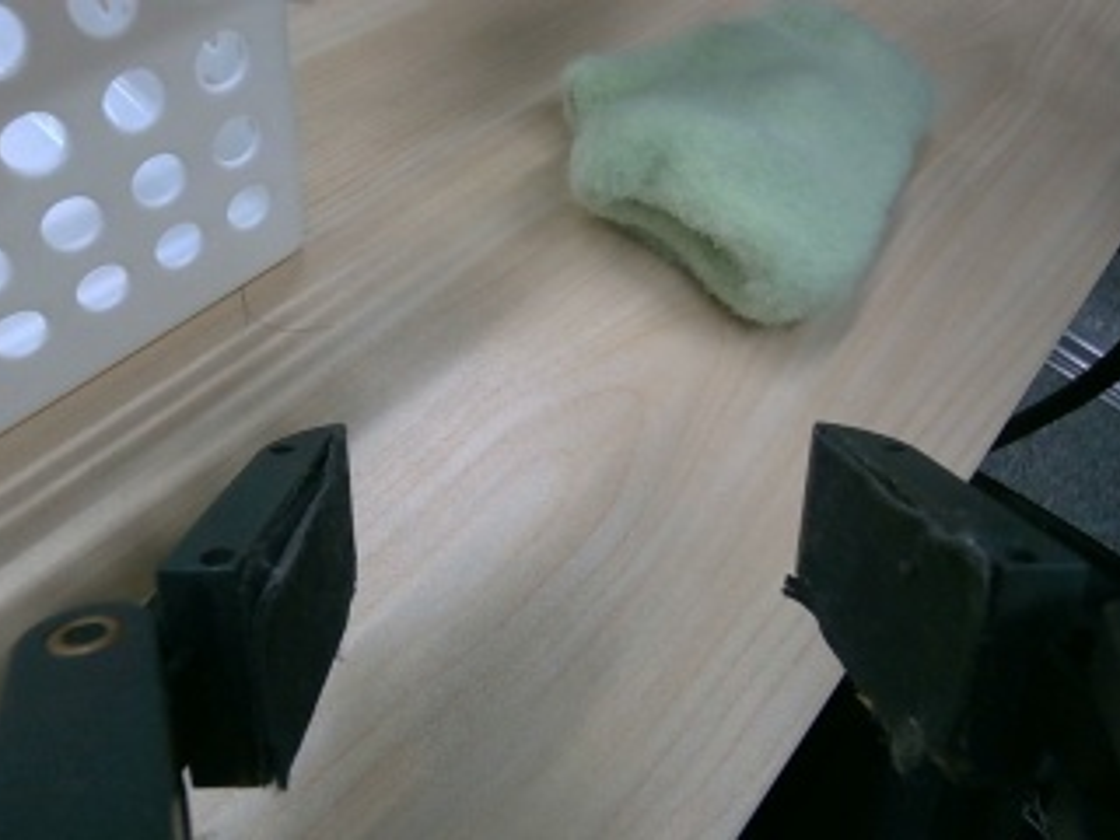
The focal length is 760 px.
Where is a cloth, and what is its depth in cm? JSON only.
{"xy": [747, 124], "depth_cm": 16.6}
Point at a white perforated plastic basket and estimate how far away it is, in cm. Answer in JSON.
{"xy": [99, 110], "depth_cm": 10.5}
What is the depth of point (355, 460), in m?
0.142
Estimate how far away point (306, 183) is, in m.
0.177
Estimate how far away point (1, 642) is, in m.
0.117
